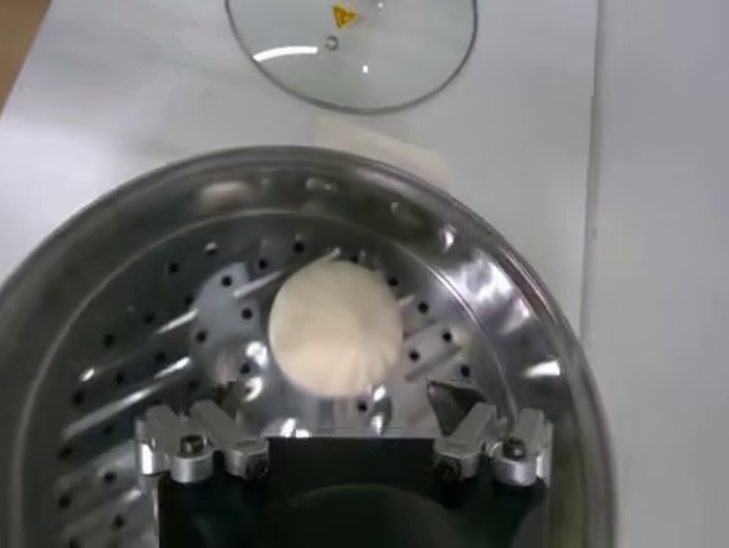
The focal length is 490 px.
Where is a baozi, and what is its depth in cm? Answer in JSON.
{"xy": [336, 331], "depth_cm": 25.0}
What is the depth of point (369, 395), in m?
0.290
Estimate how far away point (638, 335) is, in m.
0.478
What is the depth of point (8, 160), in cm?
45.6
